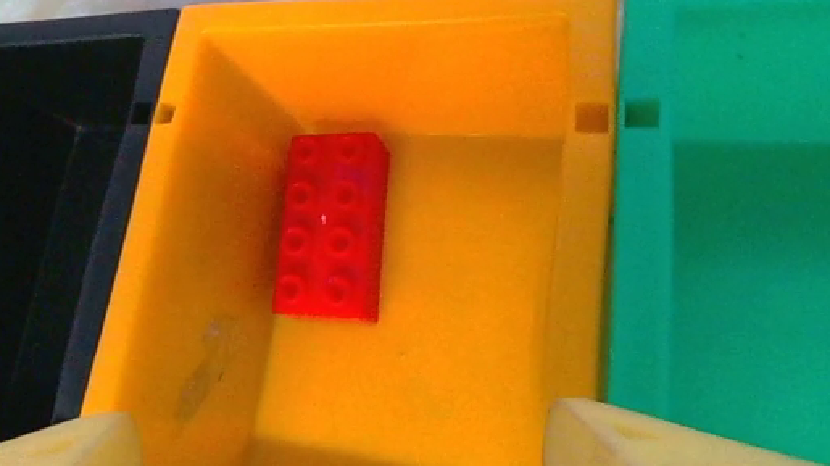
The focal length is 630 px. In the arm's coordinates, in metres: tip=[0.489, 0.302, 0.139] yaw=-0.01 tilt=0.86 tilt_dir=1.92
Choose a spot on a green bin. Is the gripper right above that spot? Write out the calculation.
Green bin: pixel (727, 205)
Going straight down, the gripper lands at: (483, 426)
Gap right in the picture: about 0.079 m
Gap up in the picture: about 0.060 m
Picture right, in the arm's axes = (cos(yaw), sin(yaw)) = (cos(-0.01), sin(-0.01)) = (1.000, -0.010)
Picture up, in the arm's axes = (-sin(yaw), cos(yaw)) = (0.010, 1.000)
Move = gap right * picture right + gap up * picture up = 0.079 * (1.000, -0.010) + 0.060 * (0.010, 1.000) = (0.080, 0.059) m
Target = tip + move = (0.489, 0.302) + (0.080, 0.059) = (0.569, 0.361) m
Distance to move = sqrt(0.080^2 + 0.059^2) = 0.099 m
Lined up (within 0.02 m)? 0.099 >= 0.02, so no
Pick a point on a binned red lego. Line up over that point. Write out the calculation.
Binned red lego: pixel (331, 224)
Going straight down, the gripper lands at: (483, 426)
Gap right in the picture: about -0.041 m
Gap up in the picture: about 0.065 m
Picture right, in the arm's axes = (cos(yaw), sin(yaw)) = (cos(-0.01), sin(-0.01)) = (1.000, -0.010)
Picture up, in the arm's axes = (-sin(yaw), cos(yaw)) = (0.010, 1.000)
Move = gap right * picture right + gap up * picture up = -0.041 * (1.000, -0.010) + 0.065 * (0.010, 1.000) = (-0.040, 0.065) m
Target = tip + move = (0.489, 0.302) + (-0.040, 0.065) = (0.449, 0.367) m
Distance to move = sqrt((-0.040)^2 + 0.065^2) = 0.076 m
Already lined up (within 0.02 m)? 0.076 >= 0.02, so no
